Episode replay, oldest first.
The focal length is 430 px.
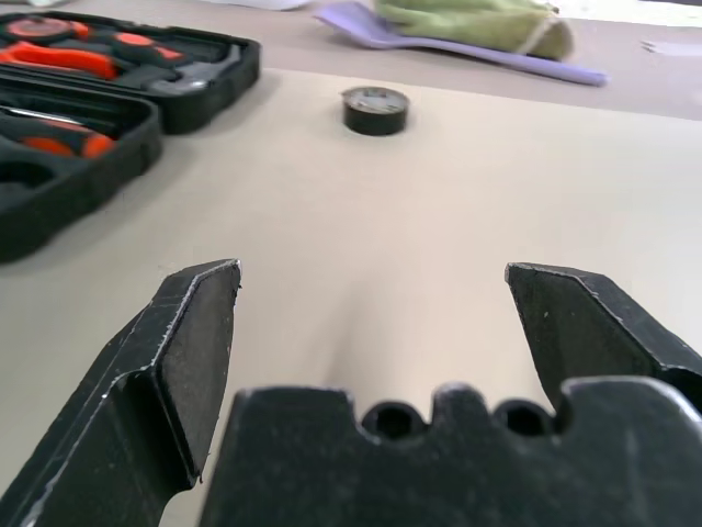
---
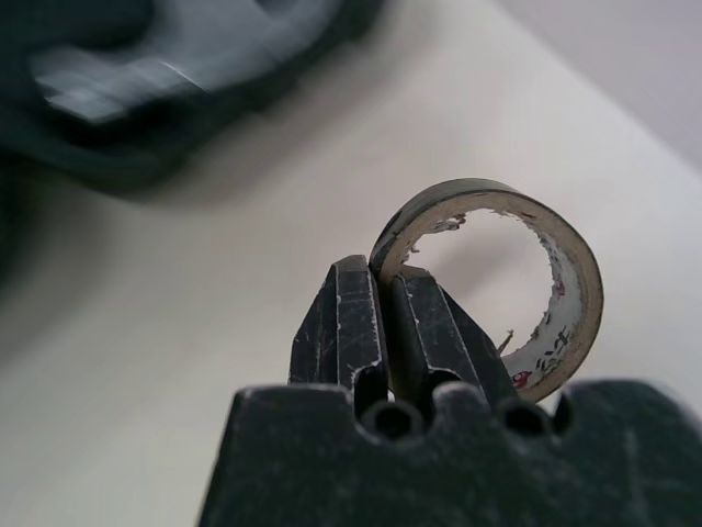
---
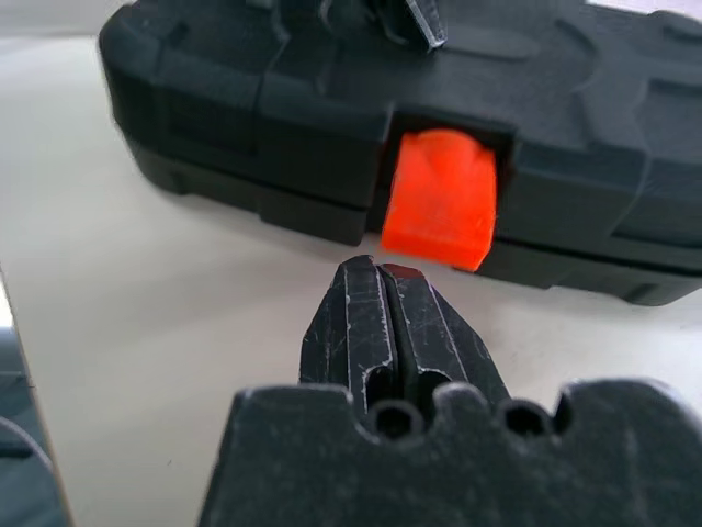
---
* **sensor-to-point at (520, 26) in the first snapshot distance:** 43 cm.
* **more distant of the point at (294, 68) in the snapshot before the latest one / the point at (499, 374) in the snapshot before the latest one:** The point at (294, 68) in the snapshot before the latest one.
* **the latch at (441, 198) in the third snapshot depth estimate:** 11 cm.
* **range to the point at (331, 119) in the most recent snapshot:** 12 cm.
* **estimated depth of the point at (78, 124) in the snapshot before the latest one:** 12 cm.
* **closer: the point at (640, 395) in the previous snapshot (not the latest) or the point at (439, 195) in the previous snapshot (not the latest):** The point at (640, 395) in the previous snapshot (not the latest).
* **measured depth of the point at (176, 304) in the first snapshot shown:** 7 cm.
